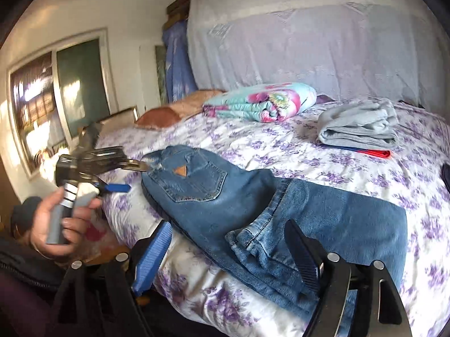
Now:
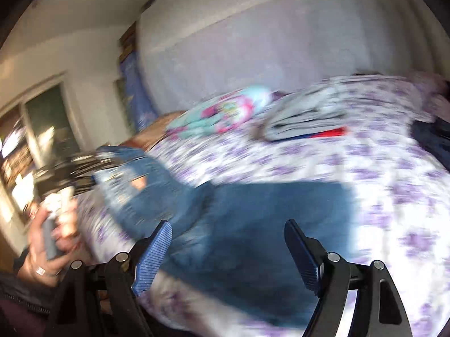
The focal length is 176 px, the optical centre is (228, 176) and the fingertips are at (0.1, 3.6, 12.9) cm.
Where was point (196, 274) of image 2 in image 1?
[256, 272]
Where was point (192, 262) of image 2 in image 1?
[259, 259]
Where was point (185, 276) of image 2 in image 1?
[242, 273]
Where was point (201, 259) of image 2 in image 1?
[265, 257]
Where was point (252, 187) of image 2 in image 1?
[324, 189]
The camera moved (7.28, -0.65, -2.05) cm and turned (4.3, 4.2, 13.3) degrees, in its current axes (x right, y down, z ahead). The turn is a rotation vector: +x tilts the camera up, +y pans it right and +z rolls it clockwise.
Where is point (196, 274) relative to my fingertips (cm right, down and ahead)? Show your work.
Match in image 1: (256, 272)
Lens distortion: too large to triangulate
Estimated depth: about 16.8 cm
Right of the camera: about -3.5 cm
Down from the camera: about 10.7 cm
From the fingertips = (right, down, depth) - fingertips = (-3.5, 10.7, 16.8) - (0.1, 3.6, 12.9) = (-3.6, 7.1, 3.9) cm
Would the fingertips close on that exact spot? no
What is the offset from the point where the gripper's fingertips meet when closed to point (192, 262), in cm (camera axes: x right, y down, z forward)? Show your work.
Match in image 1: (259, 259)
Lens distortion: too large to triangulate
Estimated depth: about 17.7 cm
Right of the camera: about -4.0 cm
Down from the camera: about 9.6 cm
From the fingertips = (right, down, depth) - fingertips = (-4.0, 9.6, 17.7) - (0.1, 3.6, 12.9) = (-4.1, 6.0, 4.8) cm
Would the fingertips close on that exact spot? no
